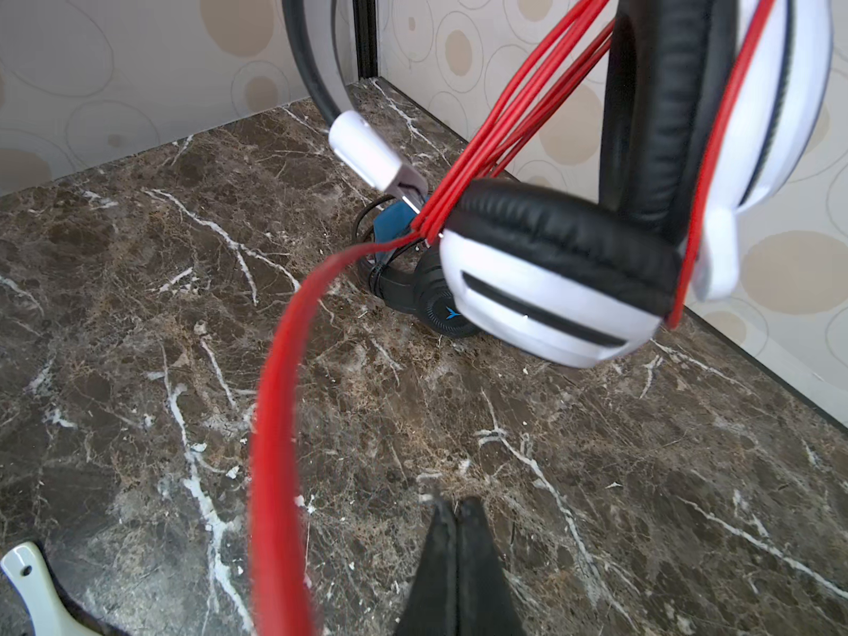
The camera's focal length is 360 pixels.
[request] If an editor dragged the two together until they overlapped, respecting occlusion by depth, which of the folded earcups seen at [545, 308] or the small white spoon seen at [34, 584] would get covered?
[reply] the small white spoon
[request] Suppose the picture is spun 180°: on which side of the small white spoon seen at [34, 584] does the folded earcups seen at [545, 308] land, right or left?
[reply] left
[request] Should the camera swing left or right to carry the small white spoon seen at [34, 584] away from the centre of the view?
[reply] right
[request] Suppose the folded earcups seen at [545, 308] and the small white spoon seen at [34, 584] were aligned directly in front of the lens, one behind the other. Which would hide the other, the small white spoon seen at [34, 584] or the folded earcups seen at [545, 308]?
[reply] the folded earcups
